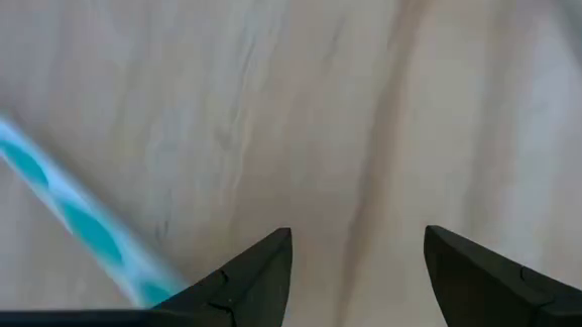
Align with the blurred teal-and-white strip seen at x=82, y=222: left or right?
Left.
What is the up/down distance the TCP must travel in the tool frame to align with the blurred teal-and-white strip seen at x=82, y=222?
0.9 cm up.
What is the depth value of the blurred teal-and-white strip seen at x=82, y=222?
9.9 cm.
